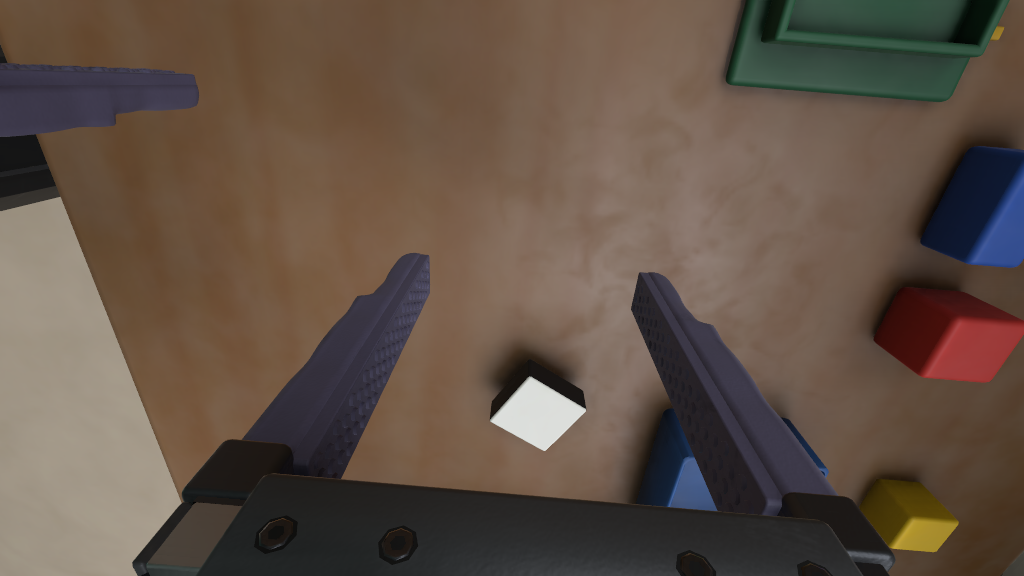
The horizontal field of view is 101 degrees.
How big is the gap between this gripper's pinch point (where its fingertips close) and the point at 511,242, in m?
0.11

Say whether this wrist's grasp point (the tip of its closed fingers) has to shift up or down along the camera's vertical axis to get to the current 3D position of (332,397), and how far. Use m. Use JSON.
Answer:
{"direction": "down", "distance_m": 0.026}

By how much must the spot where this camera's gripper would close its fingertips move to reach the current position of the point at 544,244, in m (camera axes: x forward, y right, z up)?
(0.109, 0.013, 0.026)

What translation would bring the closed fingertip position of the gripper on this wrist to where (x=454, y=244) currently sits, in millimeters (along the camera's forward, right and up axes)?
(111, -46, 26)

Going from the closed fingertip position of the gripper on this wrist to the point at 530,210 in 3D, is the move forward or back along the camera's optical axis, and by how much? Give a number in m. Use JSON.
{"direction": "forward", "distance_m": 0.099}

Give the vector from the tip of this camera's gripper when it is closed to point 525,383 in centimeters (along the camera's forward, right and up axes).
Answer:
(11.8, 0.1, -6.7)

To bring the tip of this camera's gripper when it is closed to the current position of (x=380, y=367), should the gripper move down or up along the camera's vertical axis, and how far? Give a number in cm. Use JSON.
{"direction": "down", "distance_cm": 2.3}

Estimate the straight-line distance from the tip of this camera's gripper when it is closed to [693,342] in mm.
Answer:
68

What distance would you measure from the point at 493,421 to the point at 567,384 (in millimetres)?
59

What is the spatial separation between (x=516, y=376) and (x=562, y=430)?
5.0cm

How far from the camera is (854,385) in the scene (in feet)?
1.03

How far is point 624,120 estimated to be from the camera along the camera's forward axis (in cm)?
24.2

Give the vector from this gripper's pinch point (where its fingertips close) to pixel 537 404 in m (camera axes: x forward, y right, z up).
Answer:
(0.125, 0.010, -0.083)

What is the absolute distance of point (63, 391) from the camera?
147.8cm

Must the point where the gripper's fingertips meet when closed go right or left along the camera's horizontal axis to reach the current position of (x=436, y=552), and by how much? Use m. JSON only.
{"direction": "left", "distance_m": 0.017}

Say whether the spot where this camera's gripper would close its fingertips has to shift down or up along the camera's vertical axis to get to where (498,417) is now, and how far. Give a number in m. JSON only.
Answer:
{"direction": "down", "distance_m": 0.094}

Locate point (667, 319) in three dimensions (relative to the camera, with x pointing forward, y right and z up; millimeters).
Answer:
(131, 48, -10)

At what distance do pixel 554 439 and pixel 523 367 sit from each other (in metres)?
0.06

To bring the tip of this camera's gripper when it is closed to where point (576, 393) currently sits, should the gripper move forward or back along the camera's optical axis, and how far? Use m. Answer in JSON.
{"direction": "forward", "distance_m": 0.135}

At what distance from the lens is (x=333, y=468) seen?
0.279 ft
